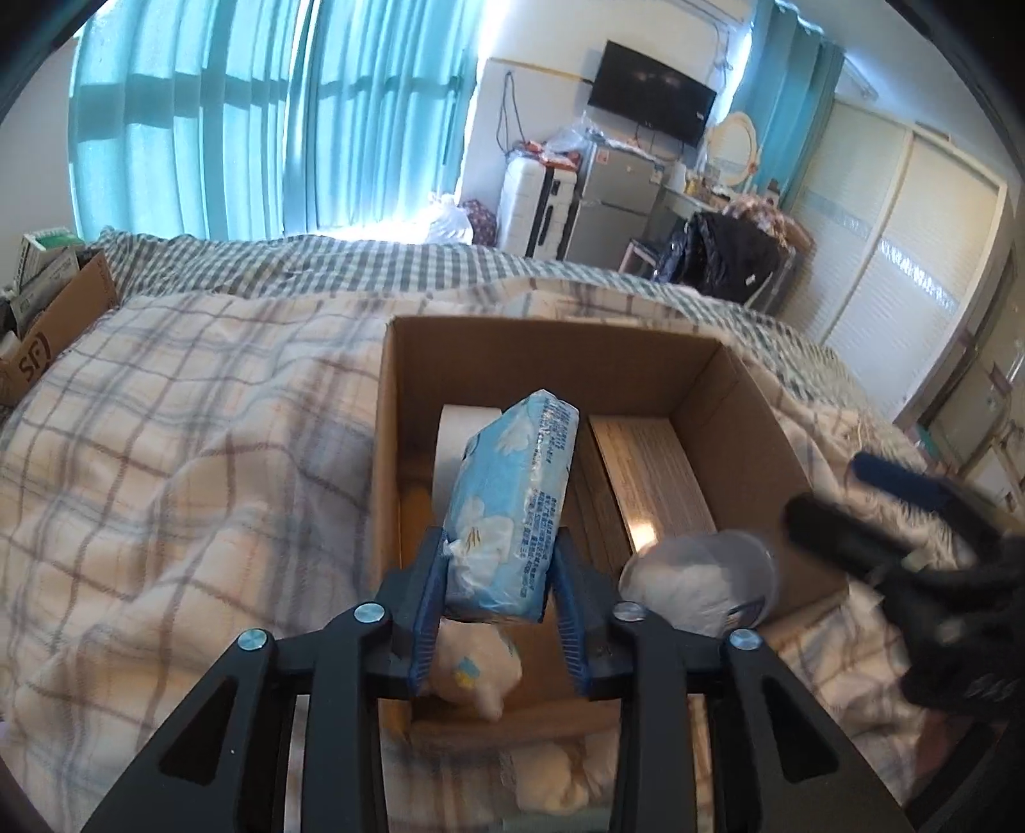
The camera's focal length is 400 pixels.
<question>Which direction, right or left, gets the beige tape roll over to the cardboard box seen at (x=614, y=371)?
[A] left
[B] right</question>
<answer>B</answer>
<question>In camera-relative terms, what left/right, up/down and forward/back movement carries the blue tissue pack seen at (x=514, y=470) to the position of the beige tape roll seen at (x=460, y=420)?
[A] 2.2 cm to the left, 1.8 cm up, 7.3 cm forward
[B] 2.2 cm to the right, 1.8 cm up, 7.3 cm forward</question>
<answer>A</answer>
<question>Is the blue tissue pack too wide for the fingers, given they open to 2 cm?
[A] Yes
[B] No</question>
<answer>A</answer>
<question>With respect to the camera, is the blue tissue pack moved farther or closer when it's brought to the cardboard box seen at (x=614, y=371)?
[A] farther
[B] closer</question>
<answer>A</answer>
